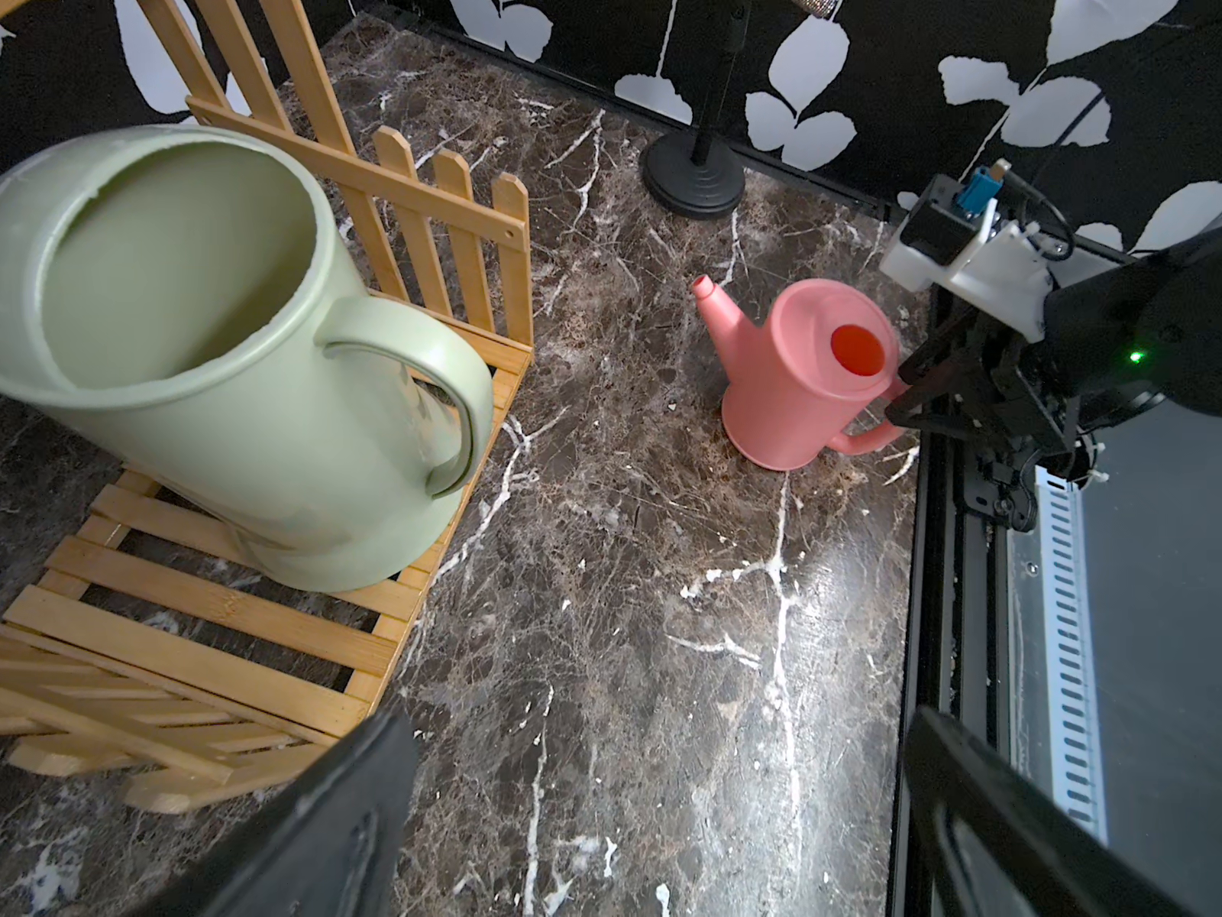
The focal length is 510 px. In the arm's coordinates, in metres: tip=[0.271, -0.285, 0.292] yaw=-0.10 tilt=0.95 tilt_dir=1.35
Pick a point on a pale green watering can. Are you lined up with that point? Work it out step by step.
Pale green watering can: at (152, 297)
Spot straight below the gripper: (592, 727)
Gap right in the picture ≈ -0.187 m
Gap up in the picture ≈ 0.141 m
Picture right, in the arm's axes = (cos(yaw), sin(yaw)) = (cos(-0.10), sin(-0.10)) = (0.995, -0.100)
Picture up, in the arm's axes = (-sin(yaw), cos(yaw)) = (0.100, 0.995)
Move = gap right × picture right + gap up × picture up = -0.187 × (0.995, -0.100) + 0.141 × (0.100, 0.995) = (-0.172, 0.159) m
Goal = tip + move = (0.271, -0.285) + (-0.172, 0.159) = (0.099, -0.126) m
Distance to move = √((-0.172)² + 0.159²) = 0.234 m
Lined up (within 0.02 m)? 0.234 ≥ 0.02, so no
